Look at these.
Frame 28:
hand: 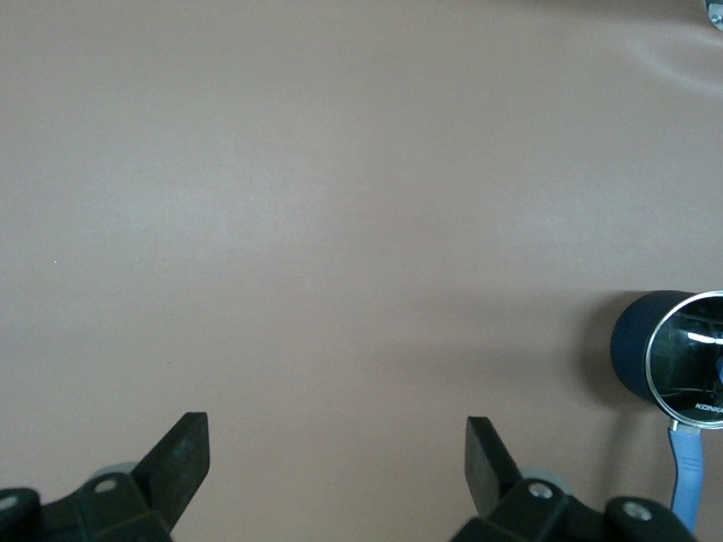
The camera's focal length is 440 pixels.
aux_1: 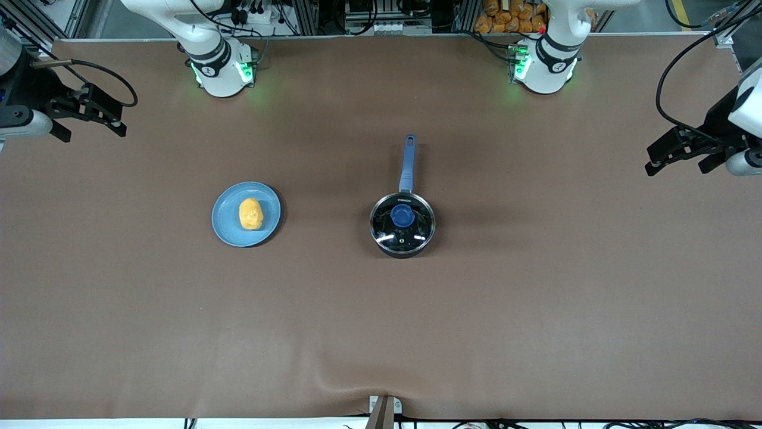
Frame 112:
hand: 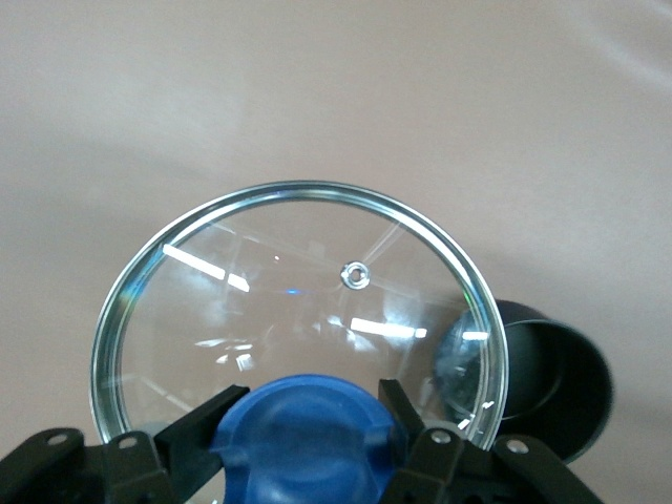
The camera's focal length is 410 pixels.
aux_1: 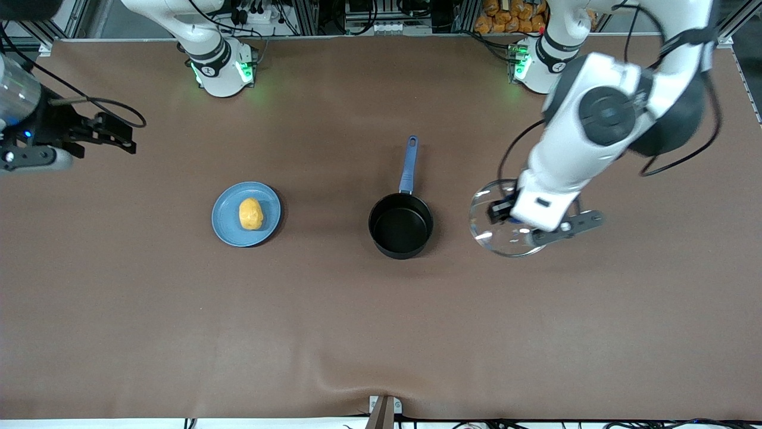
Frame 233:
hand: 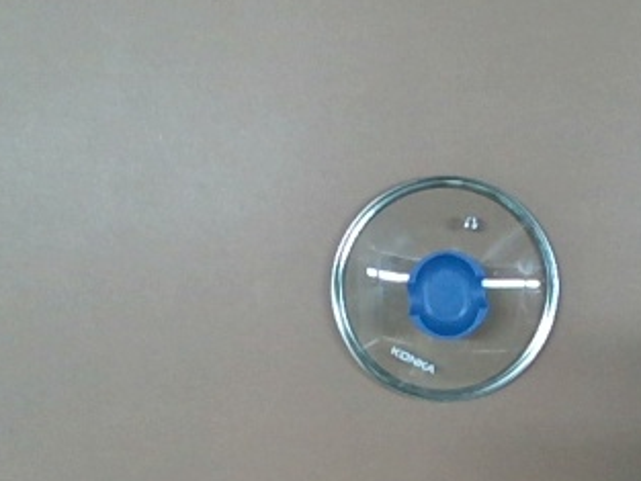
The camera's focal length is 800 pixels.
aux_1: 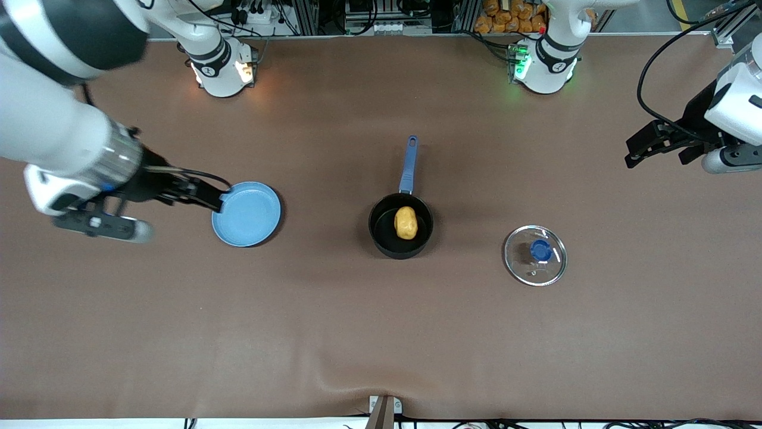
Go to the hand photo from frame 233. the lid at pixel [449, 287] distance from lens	21.6 inches.
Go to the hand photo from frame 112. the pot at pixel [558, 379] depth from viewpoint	18.7 inches.
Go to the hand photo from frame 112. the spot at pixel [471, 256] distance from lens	18.4 inches.
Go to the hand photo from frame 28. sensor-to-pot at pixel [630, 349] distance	22.3 inches.
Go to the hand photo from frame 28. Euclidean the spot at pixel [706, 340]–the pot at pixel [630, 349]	4.7 inches.
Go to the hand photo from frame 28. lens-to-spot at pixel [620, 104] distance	23.6 inches.
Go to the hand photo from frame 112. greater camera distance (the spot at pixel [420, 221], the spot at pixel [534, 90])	The spot at pixel [534, 90].
